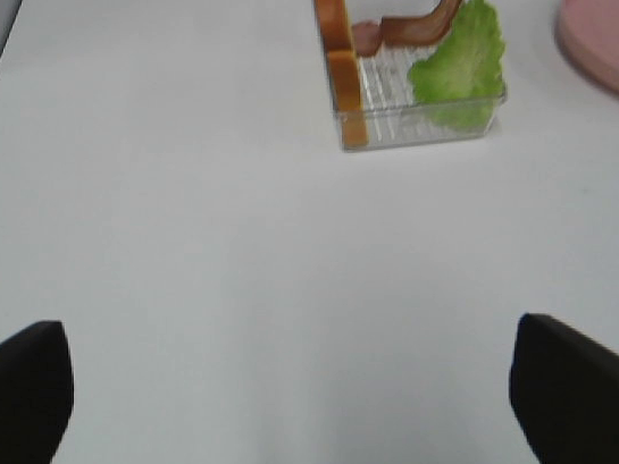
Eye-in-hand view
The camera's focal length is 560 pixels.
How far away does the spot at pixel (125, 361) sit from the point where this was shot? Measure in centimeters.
Roughly 36.9 cm
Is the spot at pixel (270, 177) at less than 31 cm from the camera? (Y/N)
N
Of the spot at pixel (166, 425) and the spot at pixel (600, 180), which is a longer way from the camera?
The spot at pixel (600, 180)
